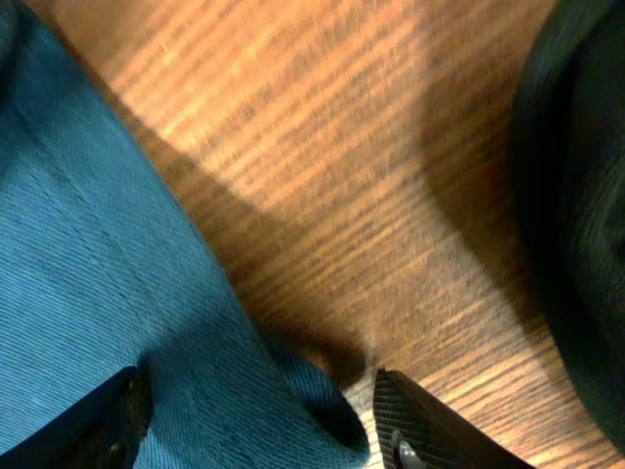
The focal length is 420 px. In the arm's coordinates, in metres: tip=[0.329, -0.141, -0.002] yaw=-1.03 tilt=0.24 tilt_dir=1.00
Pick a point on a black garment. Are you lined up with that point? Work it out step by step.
Black garment: at (597, 123)
Where the gripper would land: (260, 388)
Offset right in the image ≈ 0.052 m
Offset up in the image ≈ 0.057 m
Image right, in the arm's axes = (cos(yaw), sin(yaw)) = (cos(-1.03), sin(-1.03)) = (0.515, -0.857)
Image up, in the arm's axes = (-sin(yaw), cos(yaw)) = (0.857, 0.515)
Move = offset right × image right + offset up × image up = 0.052 × (0.515, -0.857) + 0.057 × (0.857, 0.515) = (0.076, -0.015) m
New position = tip + move = (0.329, -0.141) + (0.076, -0.015) = (0.405, -0.156) m
Distance to move = √(0.076² + (-0.015)²) = 0.077 m
Lined up (within 0.02 m)? 0.077 ≥ 0.02, so no
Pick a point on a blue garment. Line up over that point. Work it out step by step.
Blue garment: at (38, 278)
Where the gripper would land: (260, 388)
Offset right in the image ≈ -0.053 m
Offset up in the image ≈ 0.022 m
Image right, in the arm's axes = (cos(yaw), sin(yaw)) = (cos(-1.03), sin(-1.03)) = (0.515, -0.857)
Image up, in the arm's axes = (-sin(yaw), cos(yaw)) = (0.857, 0.515)
Move = offset right × image right + offset up × image up = -0.053 × (0.515, -0.857) + 0.022 × (0.857, 0.515) = (-0.008, 0.057) m
New position = tip + move = (0.329, -0.141) + (-0.008, 0.057) = (0.321, -0.084) m
Distance to move = √((-0.008)² + 0.057²) = 0.058 m
Lined up to begin with (within 0.02 m)? 0.058 ≥ 0.02, so no
